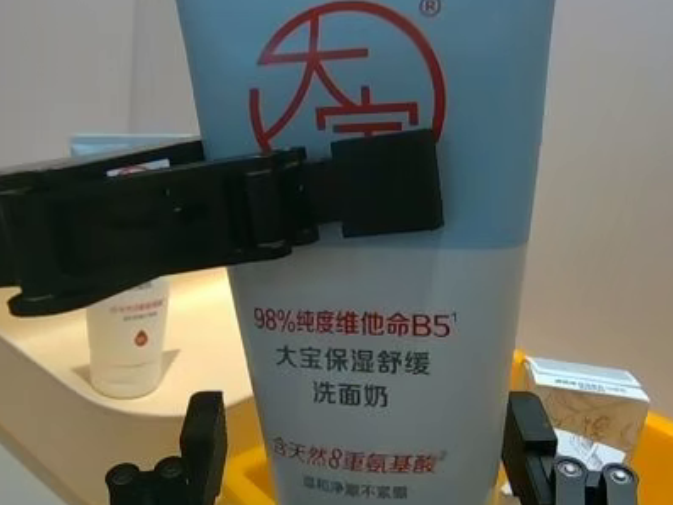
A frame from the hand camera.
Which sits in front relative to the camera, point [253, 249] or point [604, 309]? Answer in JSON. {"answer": "point [253, 249]"}
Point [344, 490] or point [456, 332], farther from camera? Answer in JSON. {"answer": "point [344, 490]"}
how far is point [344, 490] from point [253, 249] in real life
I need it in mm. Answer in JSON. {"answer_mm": 59}
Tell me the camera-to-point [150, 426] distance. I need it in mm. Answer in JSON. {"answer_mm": 309}
